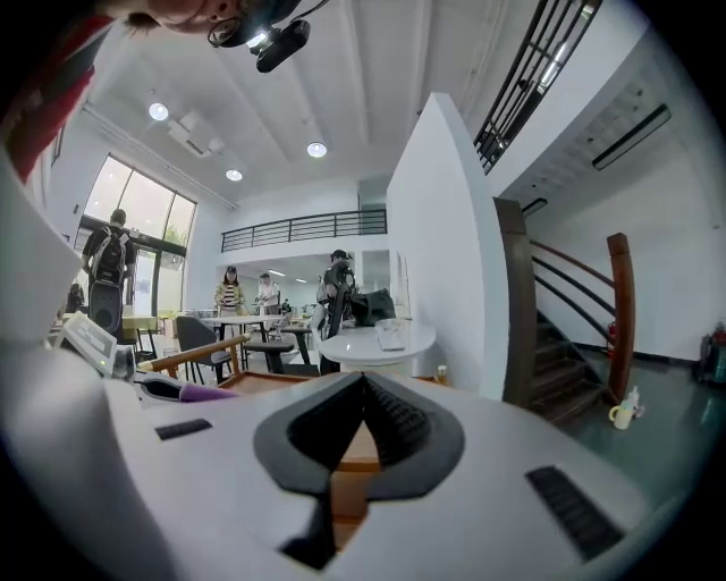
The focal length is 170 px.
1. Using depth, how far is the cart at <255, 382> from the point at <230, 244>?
Approximately 6.458 metres.
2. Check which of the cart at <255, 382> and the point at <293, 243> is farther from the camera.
The point at <293, 243>.
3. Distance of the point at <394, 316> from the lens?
Approximately 1.197 metres.
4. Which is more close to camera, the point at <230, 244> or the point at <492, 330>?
The point at <492, 330>.
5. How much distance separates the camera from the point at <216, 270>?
Approximately 4.773 metres.
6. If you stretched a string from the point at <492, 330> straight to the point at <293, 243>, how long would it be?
Approximately 5.048 metres.
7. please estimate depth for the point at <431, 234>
Approximately 1.011 metres.
